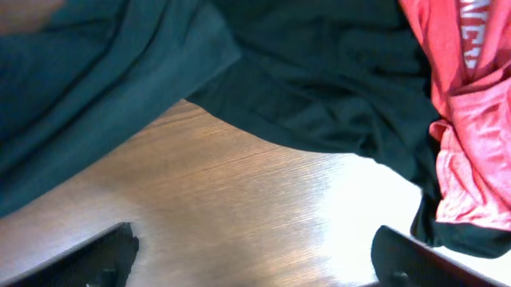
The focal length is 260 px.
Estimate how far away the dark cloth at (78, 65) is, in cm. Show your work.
Actual size ≈ 17.2 cm
Endpoints: (52, 23), (125, 139)
Size in the image = √((125 - 52)² + (139 - 23)²) = 137 px
Distance from the camera = focal length · actual size / size in the image = 260 · 17.2 / 137 = 32.6 cm
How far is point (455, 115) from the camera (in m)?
0.298
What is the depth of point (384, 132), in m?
0.327
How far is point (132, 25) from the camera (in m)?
0.314
